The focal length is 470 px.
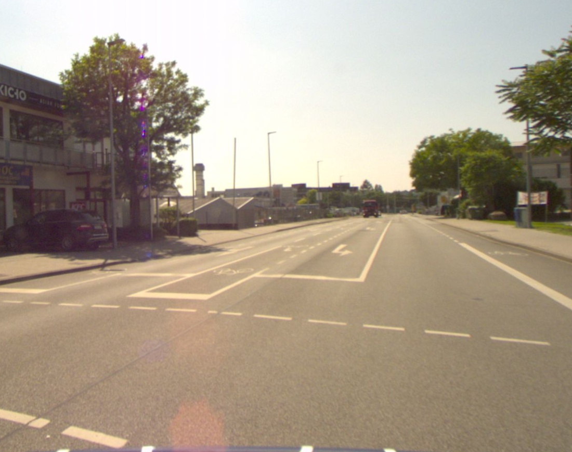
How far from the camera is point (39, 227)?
17.5 metres

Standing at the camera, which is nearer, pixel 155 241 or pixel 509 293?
pixel 509 293

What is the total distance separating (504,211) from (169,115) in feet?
112

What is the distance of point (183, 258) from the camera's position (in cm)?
1678

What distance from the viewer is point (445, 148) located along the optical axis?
7008 centimetres

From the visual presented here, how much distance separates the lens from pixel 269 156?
48.1 meters

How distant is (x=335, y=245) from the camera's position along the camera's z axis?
794 inches

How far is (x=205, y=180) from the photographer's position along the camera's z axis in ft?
205

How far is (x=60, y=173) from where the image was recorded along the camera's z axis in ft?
79.7

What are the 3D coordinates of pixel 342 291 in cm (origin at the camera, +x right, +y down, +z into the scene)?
(89, 123, 968)

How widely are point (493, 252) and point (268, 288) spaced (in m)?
11.4

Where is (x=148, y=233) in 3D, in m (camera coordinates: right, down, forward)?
(-7.50, 0.41, 24.64)

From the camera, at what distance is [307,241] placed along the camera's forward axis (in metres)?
23.7

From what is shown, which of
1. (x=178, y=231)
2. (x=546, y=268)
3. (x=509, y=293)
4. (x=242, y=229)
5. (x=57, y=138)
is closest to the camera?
(x=509, y=293)

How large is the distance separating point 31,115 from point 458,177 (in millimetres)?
58340

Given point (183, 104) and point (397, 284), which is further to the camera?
point (183, 104)

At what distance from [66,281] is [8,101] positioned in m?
13.2

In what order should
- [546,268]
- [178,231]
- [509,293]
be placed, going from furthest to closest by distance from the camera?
1. [178,231]
2. [546,268]
3. [509,293]

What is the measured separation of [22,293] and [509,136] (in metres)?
71.2

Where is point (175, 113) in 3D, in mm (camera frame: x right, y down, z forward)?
(-6509, -6552, 26637)

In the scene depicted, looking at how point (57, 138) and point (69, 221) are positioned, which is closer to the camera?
point (69, 221)

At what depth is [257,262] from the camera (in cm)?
1466

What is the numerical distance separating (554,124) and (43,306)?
70.6ft
